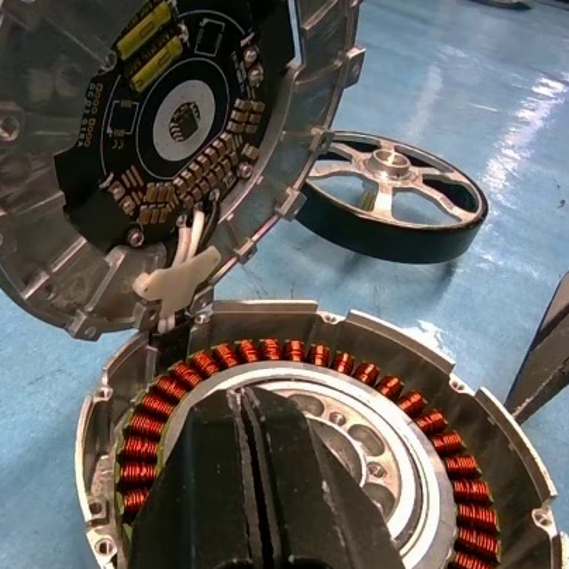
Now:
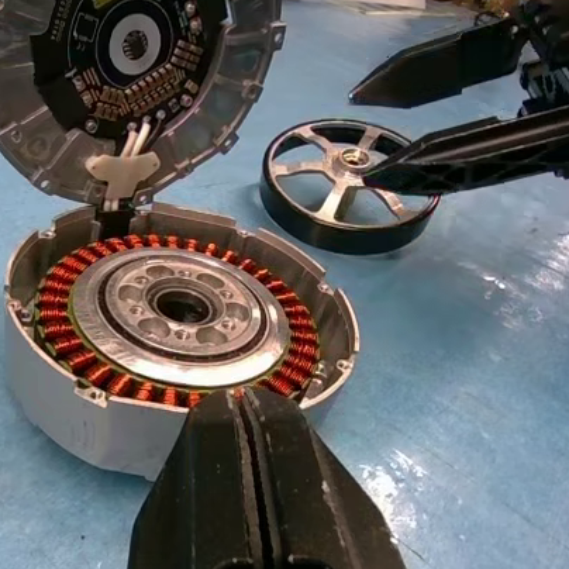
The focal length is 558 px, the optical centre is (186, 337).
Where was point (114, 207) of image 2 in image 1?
[171, 325]
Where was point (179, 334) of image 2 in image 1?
hidden
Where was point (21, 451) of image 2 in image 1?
out of view
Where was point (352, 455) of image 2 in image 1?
out of view
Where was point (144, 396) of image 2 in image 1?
out of view
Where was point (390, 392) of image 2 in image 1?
hidden
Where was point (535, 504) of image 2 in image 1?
out of view
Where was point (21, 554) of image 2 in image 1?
out of view
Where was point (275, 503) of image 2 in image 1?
on the gripper
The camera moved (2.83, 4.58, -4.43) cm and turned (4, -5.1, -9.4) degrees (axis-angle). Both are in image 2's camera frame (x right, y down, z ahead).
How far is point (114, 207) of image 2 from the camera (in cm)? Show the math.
In image 1: (171, 325)
Lens distortion: small
Without the rotation = (171, 325) rotated by (-4, 5.1, 9.4) degrees = (219, 366)
Parallax in y = 366 - 207 = 159 px
Pixels from centre = 366 - 337 = 29 px
Depth = (focal length * move down - pixels from centre * move ahead) / parallax = (558 * 4.58 - 29 * (-4.43)) / 159 = (2555.64 - (-128.47)) / 159 = 2684.11 / 159 = 16.9 cm
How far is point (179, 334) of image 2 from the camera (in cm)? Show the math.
In image 1: hidden, so can't triangulate
Estimated depth ≈ 14.1 cm
